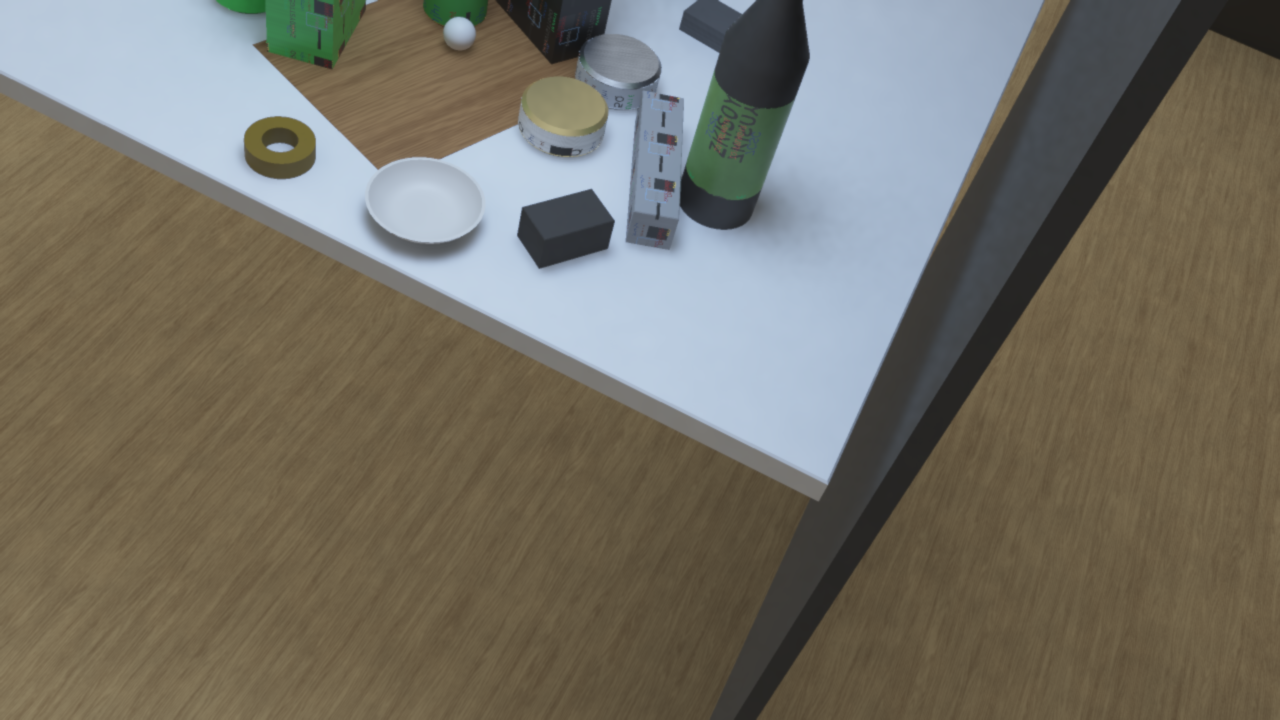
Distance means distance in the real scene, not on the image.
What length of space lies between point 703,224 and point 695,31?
28.8 centimetres

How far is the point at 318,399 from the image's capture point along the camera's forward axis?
6.905 ft

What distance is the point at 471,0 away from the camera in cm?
129.5

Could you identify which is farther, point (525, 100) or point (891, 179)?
point (891, 179)

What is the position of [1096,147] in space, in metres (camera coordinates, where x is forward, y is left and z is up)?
(0.737, -0.263, 0.122)

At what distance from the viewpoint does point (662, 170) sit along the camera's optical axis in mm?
1189

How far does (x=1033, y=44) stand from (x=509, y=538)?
6.484 feet

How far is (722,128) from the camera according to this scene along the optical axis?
1128 mm

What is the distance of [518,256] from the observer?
44.97 inches

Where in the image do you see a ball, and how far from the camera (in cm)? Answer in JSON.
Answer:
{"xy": [459, 33], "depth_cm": 127.8}

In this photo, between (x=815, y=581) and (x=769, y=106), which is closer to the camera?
(x=769, y=106)

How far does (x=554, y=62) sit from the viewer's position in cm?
131.7

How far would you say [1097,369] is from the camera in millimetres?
2509

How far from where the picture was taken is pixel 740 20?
107.8 cm

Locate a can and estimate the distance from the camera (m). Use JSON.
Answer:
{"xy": [563, 116], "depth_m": 1.218}

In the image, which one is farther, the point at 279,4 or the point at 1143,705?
the point at 1143,705

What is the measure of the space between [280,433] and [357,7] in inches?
37.44

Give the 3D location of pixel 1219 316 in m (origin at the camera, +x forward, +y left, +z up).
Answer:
(2.679, -1.214, 0.091)

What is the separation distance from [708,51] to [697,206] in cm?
26.5
